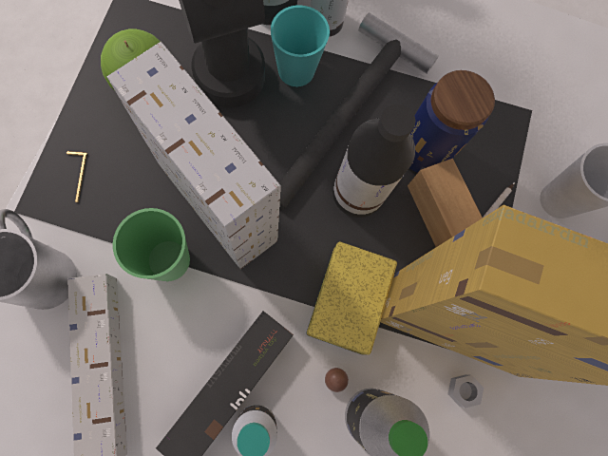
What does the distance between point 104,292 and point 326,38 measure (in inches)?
15.24

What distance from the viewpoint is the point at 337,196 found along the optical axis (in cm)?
60.0

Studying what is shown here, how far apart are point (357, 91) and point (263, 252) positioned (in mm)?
238

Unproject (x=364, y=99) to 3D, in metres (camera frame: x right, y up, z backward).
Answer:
(0.077, 0.166, -0.641)

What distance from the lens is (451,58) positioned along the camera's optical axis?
69.0 centimetres

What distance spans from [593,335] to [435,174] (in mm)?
306

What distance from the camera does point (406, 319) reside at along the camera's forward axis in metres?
0.51

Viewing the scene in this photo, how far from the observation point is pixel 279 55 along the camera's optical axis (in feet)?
1.95

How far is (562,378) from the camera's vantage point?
48.6 centimetres

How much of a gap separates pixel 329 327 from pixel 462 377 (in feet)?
0.54

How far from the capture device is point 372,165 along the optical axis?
476mm

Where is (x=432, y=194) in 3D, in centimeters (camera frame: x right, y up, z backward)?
(14.8, 3.9, -57.7)

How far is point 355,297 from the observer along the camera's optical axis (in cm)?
55.7

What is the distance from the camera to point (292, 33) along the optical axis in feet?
2.07

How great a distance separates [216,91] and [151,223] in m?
0.19

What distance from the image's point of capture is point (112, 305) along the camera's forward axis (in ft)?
1.82

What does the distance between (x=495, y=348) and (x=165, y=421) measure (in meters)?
0.36

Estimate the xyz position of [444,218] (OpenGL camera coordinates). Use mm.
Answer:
(159, 11, -570)
